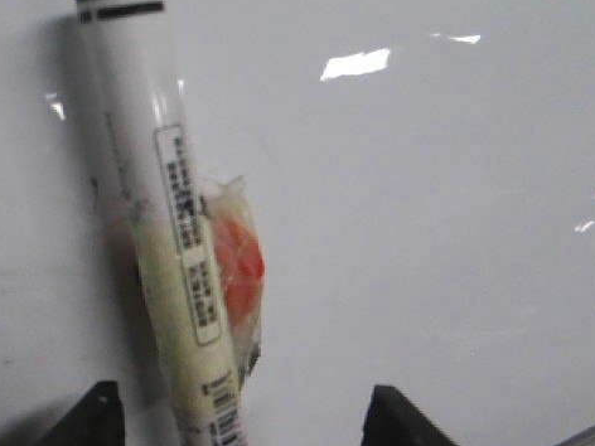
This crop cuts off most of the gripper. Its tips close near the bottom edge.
**Question:** The whiteboard at pixel (434, 136) relative to the end effector axis, up/down, as seen from the wrist camera in metres?
**Answer:** 0.041 m up

**Question:** The marker at pixel (120, 5) relative to the end effector axis, up/down, as seen from the wrist camera in metres?
**Answer:** 0.073 m up

**Question:** Identify whether the marker at pixel (120, 5) is left or right of the gripper in the image.
**Answer:** left

**Question:** Would the gripper have to move left or right to meet the whiteboard at pixel (434, 136)?
**Answer:** right

**Question:** Still short of the whiteboard at pixel (434, 136) after the jaws advance 0.046 m straight ahead?
**Answer:** yep

